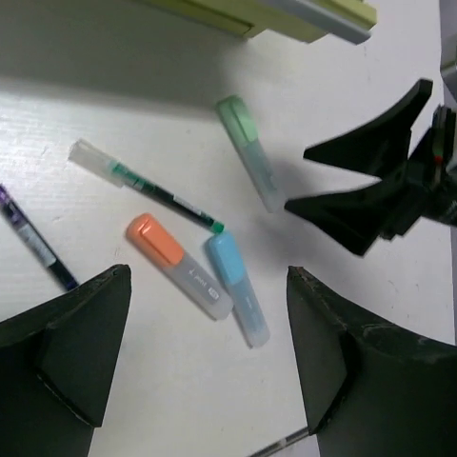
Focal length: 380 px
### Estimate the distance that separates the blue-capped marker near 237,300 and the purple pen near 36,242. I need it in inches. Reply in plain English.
They're about 7 in apart.

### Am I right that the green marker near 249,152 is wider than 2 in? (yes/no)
No

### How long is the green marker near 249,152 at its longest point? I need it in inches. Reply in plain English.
I'd say 5 in.

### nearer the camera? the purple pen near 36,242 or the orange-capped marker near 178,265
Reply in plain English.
I'd say the purple pen.

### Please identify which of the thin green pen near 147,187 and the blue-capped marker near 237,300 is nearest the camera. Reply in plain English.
The thin green pen, I think.

